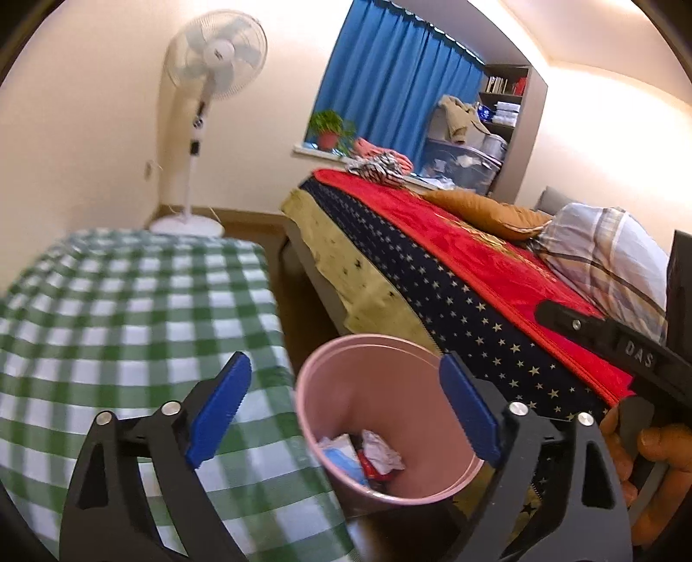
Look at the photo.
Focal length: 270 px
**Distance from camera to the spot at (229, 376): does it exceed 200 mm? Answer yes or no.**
no

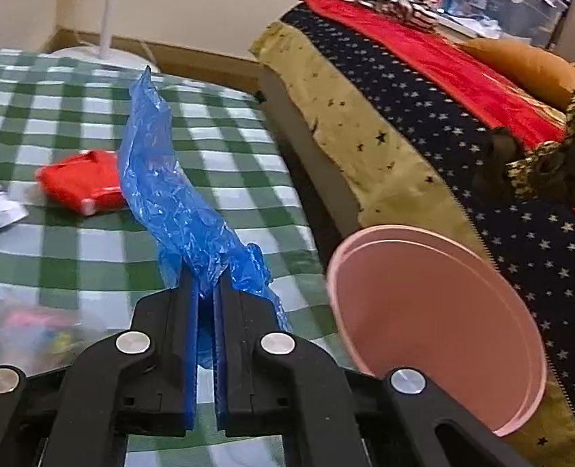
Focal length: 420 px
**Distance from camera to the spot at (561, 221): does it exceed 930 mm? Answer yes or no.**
no

